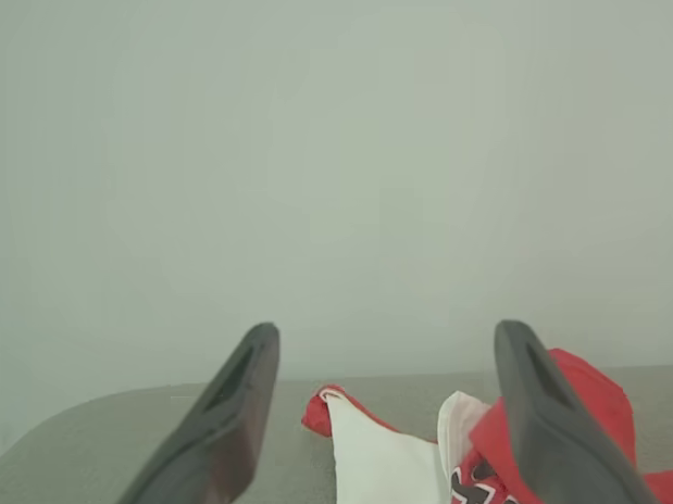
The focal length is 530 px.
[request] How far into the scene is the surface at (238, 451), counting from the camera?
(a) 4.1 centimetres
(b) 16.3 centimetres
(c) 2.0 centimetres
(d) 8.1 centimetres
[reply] (d) 8.1 centimetres
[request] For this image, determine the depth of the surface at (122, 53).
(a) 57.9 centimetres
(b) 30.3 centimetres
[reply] (a) 57.9 centimetres
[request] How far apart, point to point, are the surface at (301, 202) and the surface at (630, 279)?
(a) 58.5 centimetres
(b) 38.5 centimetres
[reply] (b) 38.5 centimetres
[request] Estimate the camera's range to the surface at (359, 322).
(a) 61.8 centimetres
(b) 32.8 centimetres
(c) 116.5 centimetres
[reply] (a) 61.8 centimetres
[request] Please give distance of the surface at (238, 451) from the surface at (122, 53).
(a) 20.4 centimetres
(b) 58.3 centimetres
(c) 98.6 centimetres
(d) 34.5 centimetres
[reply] (b) 58.3 centimetres
